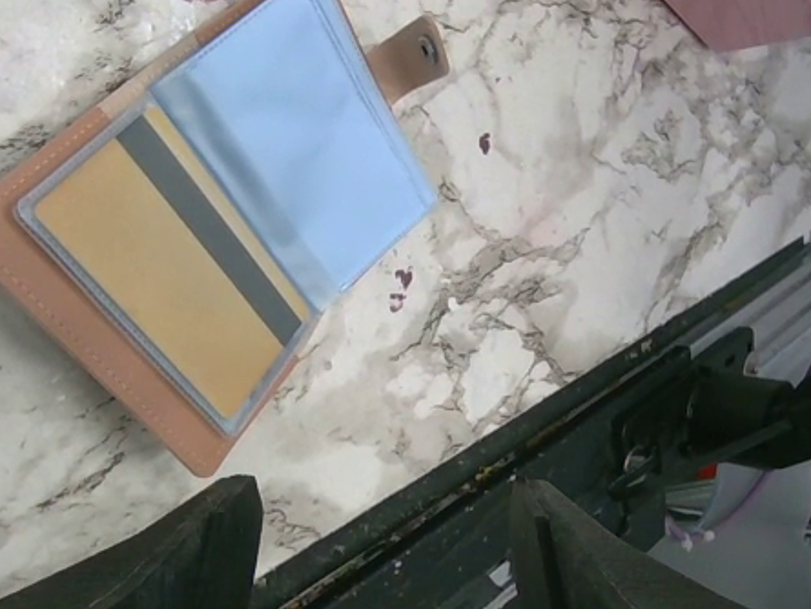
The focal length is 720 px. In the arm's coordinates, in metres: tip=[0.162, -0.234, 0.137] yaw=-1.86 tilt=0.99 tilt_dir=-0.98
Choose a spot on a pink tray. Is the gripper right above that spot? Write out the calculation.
Pink tray: at (735, 2)
Going straight down, the gripper lands at: (168, 426)
Gap right in the picture ~ 0.331 m
Gap up in the picture ~ 0.198 m
Picture right, in the arm's axes = (cos(yaw), sin(yaw)) = (cos(-1.86), sin(-1.86)) = (-0.285, -0.958)
Picture up, in the arm's axes = (-sin(yaw), cos(yaw)) = (0.958, -0.285)
Move = gap right * picture right + gap up * picture up = 0.331 * (-0.285, -0.958) + 0.198 * (0.958, -0.285) = (0.095, -0.374) m
New position = tip + move = (0.162, -0.234) + (0.095, -0.374) = (0.257, -0.608) m
Distance to move = sqrt(0.095**2 + (-0.374)**2) = 0.386 m
Lined up (within 0.02 m)? 0.386 >= 0.02, so no
